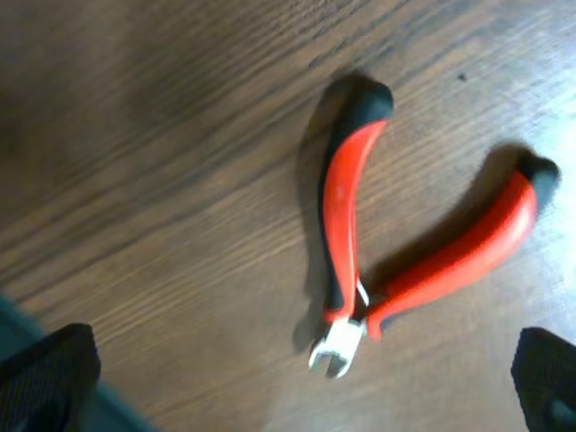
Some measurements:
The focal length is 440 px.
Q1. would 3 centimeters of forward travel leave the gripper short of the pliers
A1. yes

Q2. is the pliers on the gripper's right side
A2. yes

